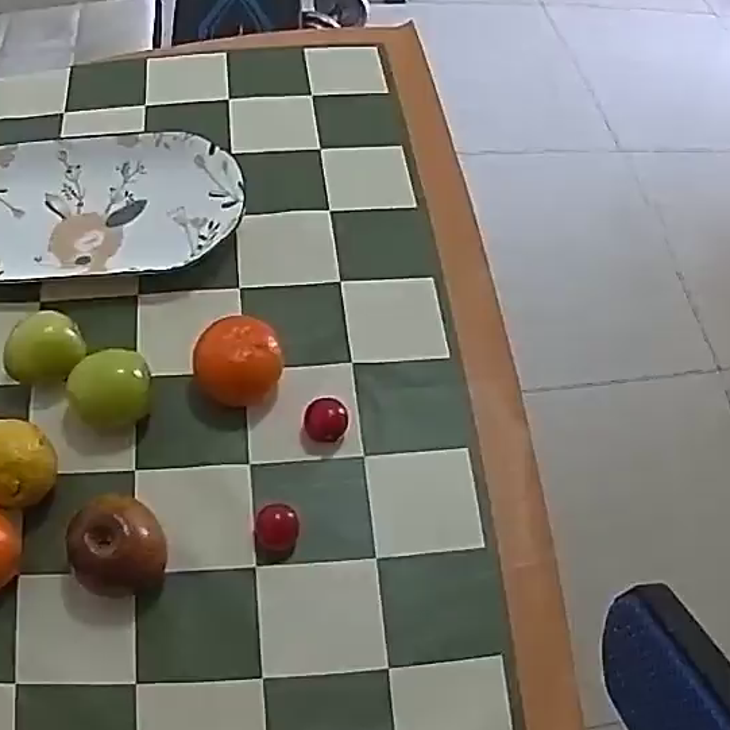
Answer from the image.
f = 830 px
**Question:** The left gripper takes the yellow lemon-like fruit near x=11, y=467 and the right gripper takes the plate near x=87, y=205, both held across their width. Which gripper is closed further, left arm or right arm?
**Answer:** Left arm

**Question:** Suppose a robot drags the brown apple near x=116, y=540 a little to the left. Relative to the image, is that toward the centre or away from the centre?
**Answer:** Away from the centre

**Question:** Could a hand that only just wraps around the plate near x=87, y=205 manage to wrap around the brown apple?
**Answer:** Yes

**Question:** Does the right side of the frame lie nearer to the brown apple than the left side does?
**Answer:** No

**Question:** Placing a thin print of this photo face up on a lightbox and looking down, which side would the plate near x=87, y=205 appear on: right or left?
**Answer:** Left

